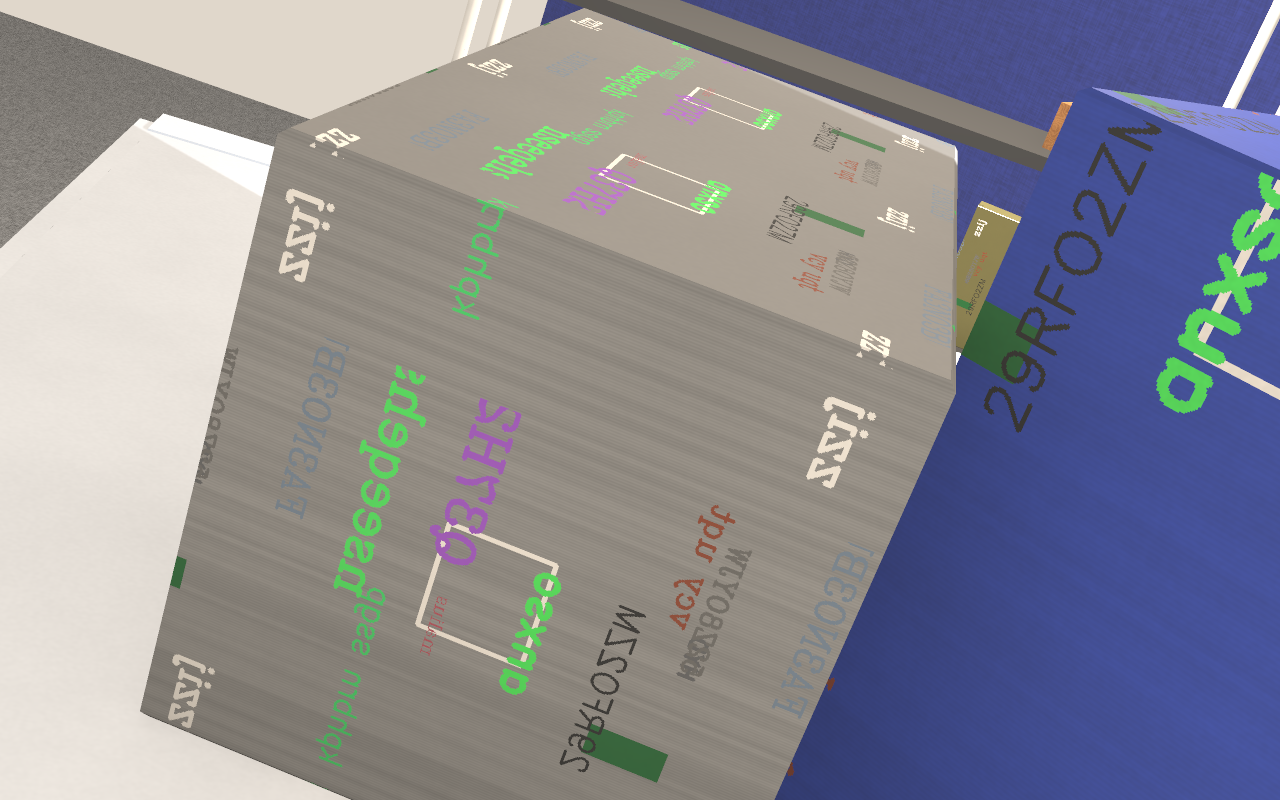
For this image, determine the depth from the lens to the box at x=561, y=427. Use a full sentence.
By my estimate, the box at x=561, y=427 is 14.9 centimetres from the camera.
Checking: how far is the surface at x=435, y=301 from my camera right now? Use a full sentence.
The surface at x=435, y=301 lies at roughly 14.8 centimetres from the camera.
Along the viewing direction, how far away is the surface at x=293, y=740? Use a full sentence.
From where the picture was taken, the surface at x=293, y=740 is about 16.8 centimetres away.
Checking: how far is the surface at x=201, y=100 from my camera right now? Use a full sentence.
By my estimate, the surface at x=201, y=100 is 450.2 centimetres from the camera.
